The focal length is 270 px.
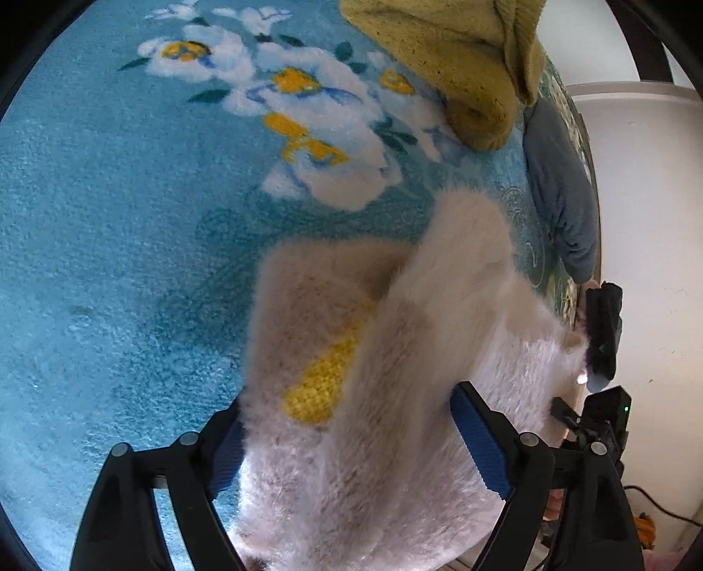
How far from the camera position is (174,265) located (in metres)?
0.08

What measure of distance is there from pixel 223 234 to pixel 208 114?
0.179 feet

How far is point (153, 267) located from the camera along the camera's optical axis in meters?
0.08

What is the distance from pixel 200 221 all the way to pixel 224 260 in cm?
1.9

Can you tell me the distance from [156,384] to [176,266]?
4.8 cm

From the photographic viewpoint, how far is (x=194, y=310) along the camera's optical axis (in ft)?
0.30

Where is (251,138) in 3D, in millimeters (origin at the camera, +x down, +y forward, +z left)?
(-70, 92, 44)

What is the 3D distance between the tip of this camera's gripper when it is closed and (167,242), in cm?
10.4

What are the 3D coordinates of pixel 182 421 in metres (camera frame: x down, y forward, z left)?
(0.050, 0.090, 0.074)

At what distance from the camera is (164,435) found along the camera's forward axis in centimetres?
8.5

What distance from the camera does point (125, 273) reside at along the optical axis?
0.07 m

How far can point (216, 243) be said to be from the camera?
0.09m

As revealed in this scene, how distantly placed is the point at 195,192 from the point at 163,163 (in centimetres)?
2.0

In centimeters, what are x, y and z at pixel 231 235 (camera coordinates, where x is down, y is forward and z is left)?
(-2.7, 9.5, 4.9)

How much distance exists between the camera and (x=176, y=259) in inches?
3.30

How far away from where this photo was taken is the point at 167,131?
2.78 inches

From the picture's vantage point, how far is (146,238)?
0.247ft

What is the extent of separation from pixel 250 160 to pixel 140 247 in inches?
2.20

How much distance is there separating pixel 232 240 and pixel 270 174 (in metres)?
0.03
